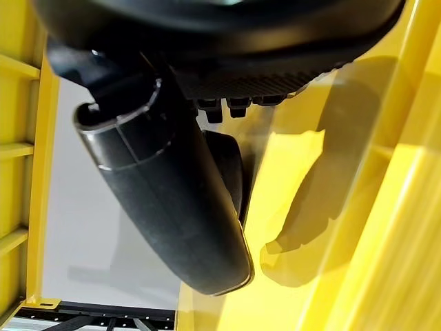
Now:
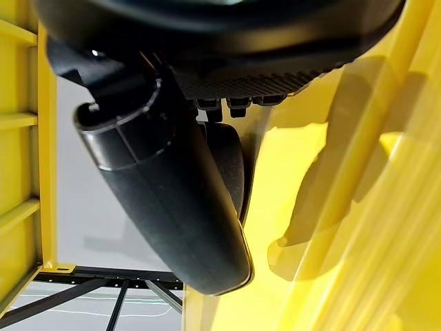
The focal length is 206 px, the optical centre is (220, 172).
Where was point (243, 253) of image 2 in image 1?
on the gripper
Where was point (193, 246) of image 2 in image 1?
on the gripper
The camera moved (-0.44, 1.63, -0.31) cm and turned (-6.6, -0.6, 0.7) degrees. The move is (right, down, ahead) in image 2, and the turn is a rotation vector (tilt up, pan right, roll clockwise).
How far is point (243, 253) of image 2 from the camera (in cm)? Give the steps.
Match in image 1: it moves with the camera, so can't triangulate
Estimated depth ≈ 8.3 cm
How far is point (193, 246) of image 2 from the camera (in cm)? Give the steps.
Match in image 1: it moves with the camera, so can't triangulate
Estimated depth ≈ 7.0 cm
